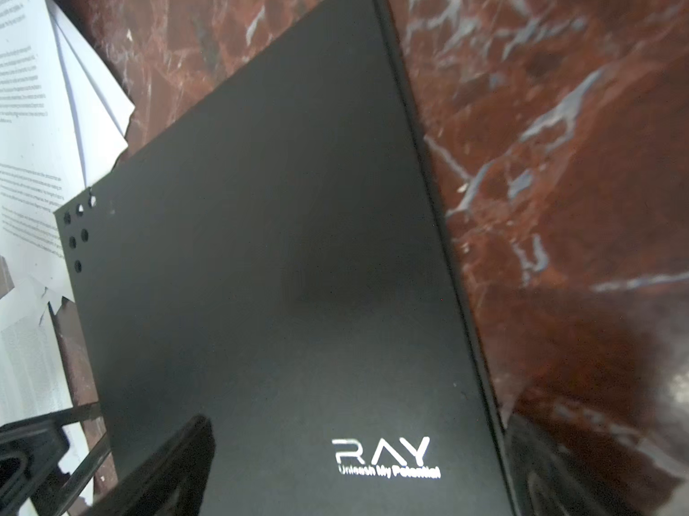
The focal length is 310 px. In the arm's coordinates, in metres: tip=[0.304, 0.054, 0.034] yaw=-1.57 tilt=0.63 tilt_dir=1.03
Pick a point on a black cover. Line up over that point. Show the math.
Black cover: at (272, 303)
Where the gripper would land: (382, 394)
Offset right in the picture ≈ -0.052 m
Offset up in the picture ≈ 0.025 m
Picture right, in the arm's axes = (cos(yaw), sin(yaw)) = (cos(-1.57), sin(-1.57)) = (0.001, -1.000)
Picture up, in the arm's axes = (-sin(yaw), cos(yaw)) = (1.000, 0.001)
Move = offset right · picture right + offset up · picture up = -0.052 · (0.001, -1.000) + 0.025 · (1.000, 0.001) = (0.025, 0.052) m
New position = tip + move = (0.304, 0.054) + (0.025, 0.052) = (0.329, 0.106) m
Length of the move = √(0.025² + 0.052²) = 0.058 m
Lined up before the move (within 0.02 m)? 0.058 ≥ 0.02, so no
